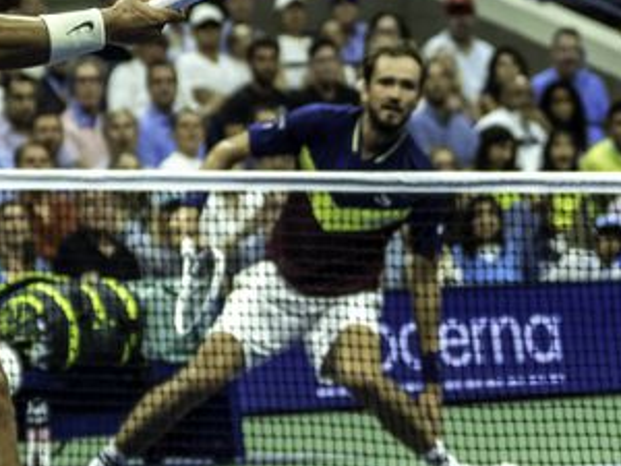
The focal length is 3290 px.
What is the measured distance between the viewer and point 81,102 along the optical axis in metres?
19.5

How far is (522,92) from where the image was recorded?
20.2 metres

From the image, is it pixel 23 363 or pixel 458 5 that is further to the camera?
pixel 458 5

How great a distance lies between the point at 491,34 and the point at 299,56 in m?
1.99

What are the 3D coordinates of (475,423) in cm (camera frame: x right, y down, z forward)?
(77, 90, 1552)

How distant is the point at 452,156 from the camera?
19.6 metres

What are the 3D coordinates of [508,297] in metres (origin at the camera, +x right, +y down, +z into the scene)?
(0.97, 0.32, 16.22)

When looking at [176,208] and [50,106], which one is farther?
[50,106]

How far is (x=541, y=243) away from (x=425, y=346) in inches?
148

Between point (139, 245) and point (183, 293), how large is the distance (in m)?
0.89

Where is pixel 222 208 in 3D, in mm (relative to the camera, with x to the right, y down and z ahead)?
(-387, -109, 14476)

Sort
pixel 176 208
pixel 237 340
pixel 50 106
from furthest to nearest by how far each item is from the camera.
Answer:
pixel 50 106 → pixel 176 208 → pixel 237 340

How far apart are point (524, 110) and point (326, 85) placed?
2184 millimetres

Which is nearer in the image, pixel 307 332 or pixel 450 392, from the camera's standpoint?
pixel 307 332

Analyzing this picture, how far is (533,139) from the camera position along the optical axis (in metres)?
20.2

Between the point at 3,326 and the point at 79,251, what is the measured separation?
1.08 meters

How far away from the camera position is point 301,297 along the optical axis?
13.2m

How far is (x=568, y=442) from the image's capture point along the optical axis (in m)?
15.0

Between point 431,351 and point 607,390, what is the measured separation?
2.96 m

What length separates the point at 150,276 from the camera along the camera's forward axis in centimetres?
1479

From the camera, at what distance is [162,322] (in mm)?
14387

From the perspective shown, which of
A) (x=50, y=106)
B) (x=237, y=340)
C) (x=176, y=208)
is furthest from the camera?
(x=50, y=106)

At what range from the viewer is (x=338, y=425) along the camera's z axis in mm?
15751
